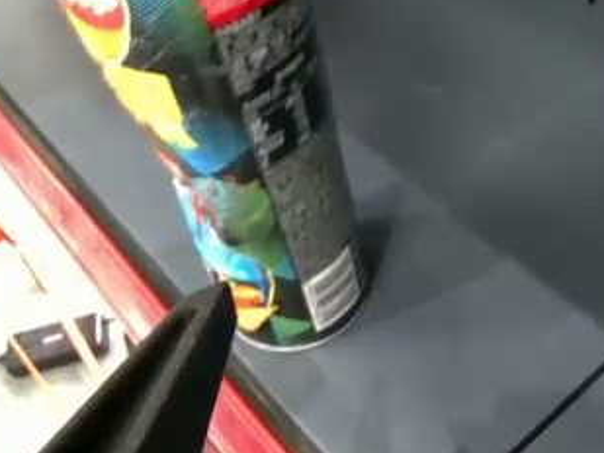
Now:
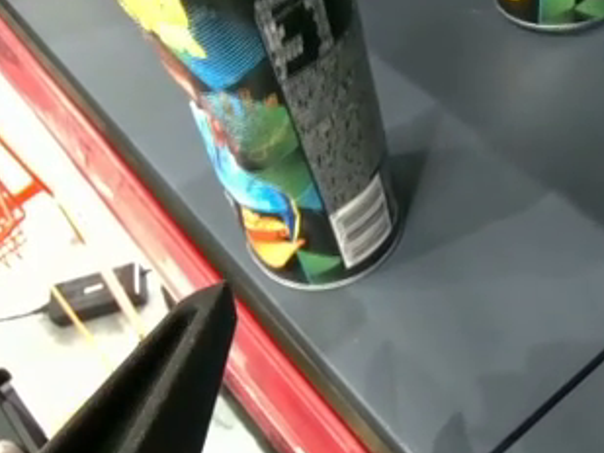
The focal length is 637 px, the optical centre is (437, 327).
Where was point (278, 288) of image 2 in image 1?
[251, 350]
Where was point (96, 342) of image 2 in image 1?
[55, 394]
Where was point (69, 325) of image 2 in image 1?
[26, 376]
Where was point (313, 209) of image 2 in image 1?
[287, 279]
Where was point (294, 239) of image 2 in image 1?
[268, 305]
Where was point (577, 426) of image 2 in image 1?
out of view
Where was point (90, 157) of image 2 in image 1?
[65, 220]
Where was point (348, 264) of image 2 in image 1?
[319, 327]
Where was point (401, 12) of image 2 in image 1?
[367, 89]
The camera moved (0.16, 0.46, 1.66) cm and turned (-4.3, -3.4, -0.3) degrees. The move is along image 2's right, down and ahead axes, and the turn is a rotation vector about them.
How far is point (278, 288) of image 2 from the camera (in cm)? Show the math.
Same point in image 1: (251, 350)
Lens distortion: small
Without the rotation = (251, 350) rotated by (4.3, 3.4, 0.3) degrees = (291, 301)
Shift in x = 291 - 278 = 13 px
Pixels from centre = 291 - 437 = -146 px
Depth = (focal length × move right - pixels from centre × move ahead) / shift = (637 × 0.16 - (-146) × 1.66) / 13 = (101.92 - (-242.36)) / 13 = 344.28 / 13 = 26.5 cm
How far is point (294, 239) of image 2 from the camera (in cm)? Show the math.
Same point in image 1: (268, 305)
Lens distortion: small
Without the rotation = (268, 305) rotated by (4.3, 3.4, 0.3) degrees = (307, 257)
Shift in y = 257 - 239 = 18 px
Pixels from centre = 257 - 327 = -70 px
Depth = (focal length × move down - pixels from centre × move ahead) / shift = (637 × 0.46 - (-70) × 1.66) / 18 = (293.02 - (-116.2)) / 18 = 409.22 / 18 = 22.7 cm
